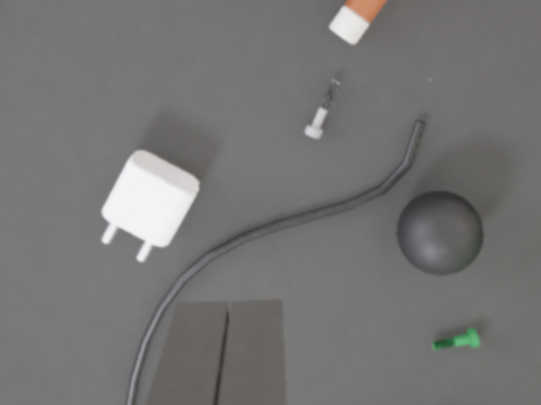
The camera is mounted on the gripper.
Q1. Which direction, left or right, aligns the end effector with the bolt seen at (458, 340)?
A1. Right

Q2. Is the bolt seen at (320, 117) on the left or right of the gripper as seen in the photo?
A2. Right

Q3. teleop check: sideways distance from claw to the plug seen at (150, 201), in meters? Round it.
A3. Left: 0.05 meters

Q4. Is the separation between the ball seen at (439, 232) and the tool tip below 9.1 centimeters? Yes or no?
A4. No

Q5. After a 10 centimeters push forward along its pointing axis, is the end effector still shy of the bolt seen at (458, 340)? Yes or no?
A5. Yes

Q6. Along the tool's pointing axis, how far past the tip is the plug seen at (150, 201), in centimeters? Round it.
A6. About 17 centimeters

